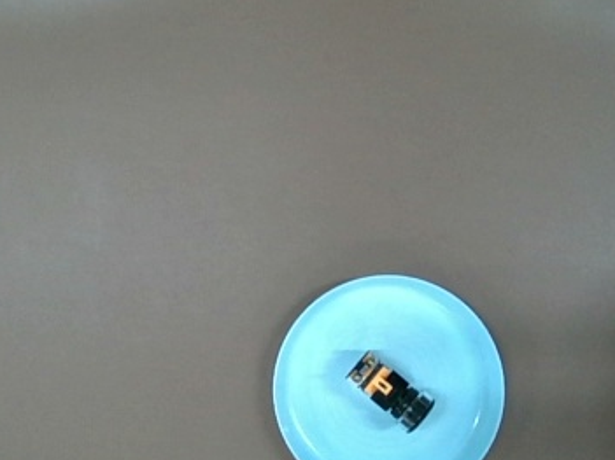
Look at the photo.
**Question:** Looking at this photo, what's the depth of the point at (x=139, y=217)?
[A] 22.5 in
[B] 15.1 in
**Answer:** A

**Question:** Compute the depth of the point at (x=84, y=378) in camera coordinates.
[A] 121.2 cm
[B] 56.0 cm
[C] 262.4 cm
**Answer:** B

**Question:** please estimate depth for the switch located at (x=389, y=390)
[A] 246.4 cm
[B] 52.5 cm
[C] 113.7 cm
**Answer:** B

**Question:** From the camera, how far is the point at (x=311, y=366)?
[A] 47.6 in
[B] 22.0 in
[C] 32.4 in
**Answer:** B

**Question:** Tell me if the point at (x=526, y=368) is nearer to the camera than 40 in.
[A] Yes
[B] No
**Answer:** A

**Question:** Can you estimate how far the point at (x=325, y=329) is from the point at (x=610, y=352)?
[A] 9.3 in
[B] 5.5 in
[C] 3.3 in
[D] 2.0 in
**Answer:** A

